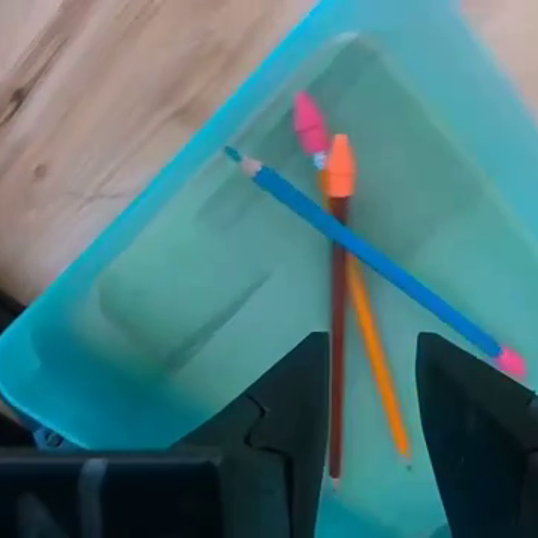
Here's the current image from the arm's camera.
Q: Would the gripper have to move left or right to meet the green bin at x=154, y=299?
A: Left.
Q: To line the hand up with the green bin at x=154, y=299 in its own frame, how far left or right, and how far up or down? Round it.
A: Left by 9 cm, then down by 3 cm.
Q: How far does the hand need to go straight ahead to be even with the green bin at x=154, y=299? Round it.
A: About 11 cm.
